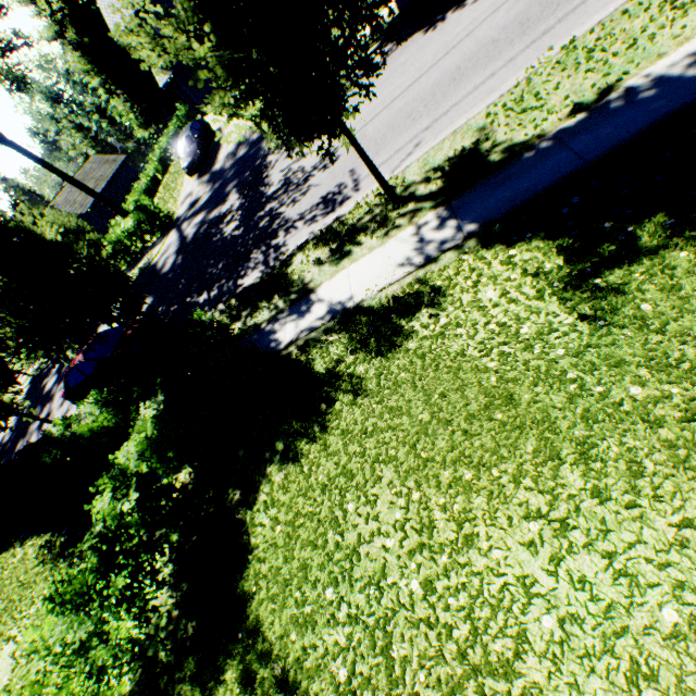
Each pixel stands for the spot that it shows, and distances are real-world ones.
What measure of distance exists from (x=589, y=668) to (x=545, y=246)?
419 centimetres

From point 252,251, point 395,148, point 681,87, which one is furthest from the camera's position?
point 252,251

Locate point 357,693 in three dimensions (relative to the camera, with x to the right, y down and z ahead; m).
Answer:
(0.08, 3.03, 3.06)

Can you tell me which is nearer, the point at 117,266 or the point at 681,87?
the point at 681,87

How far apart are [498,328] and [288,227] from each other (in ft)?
25.4

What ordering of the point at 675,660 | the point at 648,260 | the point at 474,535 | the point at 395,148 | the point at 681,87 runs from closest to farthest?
the point at 675,660, the point at 474,535, the point at 648,260, the point at 681,87, the point at 395,148

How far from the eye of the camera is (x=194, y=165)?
21547 millimetres

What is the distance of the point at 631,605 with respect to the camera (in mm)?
2365

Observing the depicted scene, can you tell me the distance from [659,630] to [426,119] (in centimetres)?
945

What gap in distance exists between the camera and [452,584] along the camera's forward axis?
121 inches

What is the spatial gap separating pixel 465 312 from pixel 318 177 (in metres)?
7.99

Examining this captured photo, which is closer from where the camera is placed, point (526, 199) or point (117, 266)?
point (526, 199)

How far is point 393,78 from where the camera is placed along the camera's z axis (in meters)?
10.7

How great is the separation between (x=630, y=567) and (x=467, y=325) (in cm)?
291

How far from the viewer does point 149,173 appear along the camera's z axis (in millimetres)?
34625

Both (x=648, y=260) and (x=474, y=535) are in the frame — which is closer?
(x=474, y=535)

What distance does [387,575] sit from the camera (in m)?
3.41

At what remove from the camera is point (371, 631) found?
10.6 ft

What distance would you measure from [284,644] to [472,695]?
1.99 metres

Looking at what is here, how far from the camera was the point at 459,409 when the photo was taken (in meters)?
3.98

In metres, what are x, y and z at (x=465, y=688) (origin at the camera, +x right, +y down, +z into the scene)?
(0.88, 2.54, 2.60)

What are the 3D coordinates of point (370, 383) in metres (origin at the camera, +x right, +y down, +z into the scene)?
(0.33, 0.52, 5.17)

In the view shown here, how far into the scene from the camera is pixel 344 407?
5.20 m
